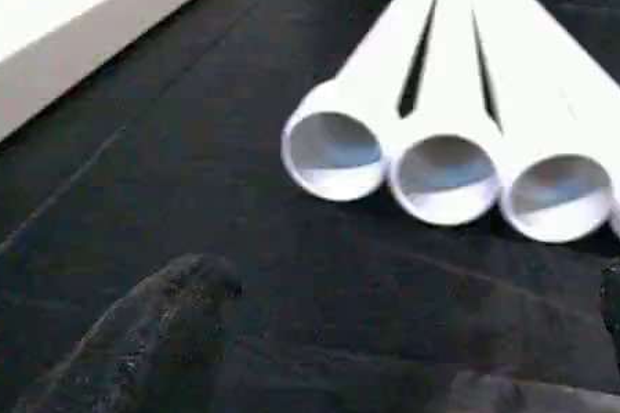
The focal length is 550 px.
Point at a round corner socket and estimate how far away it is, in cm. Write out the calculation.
Pixel: (332, 137)
Edge pixels: (289, 120), (386, 168)
Size in pixels = sqrt((386 - 289)^2 + (168 - 120)^2) = 108 px
Physical size: about 5.0 cm
Distance from the camera = focal length * physical size / size in pixels = 550 * 5.0 / 108 = 25.5 cm
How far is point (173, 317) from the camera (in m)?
0.078
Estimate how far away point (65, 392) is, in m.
0.063
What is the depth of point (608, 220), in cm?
26.2
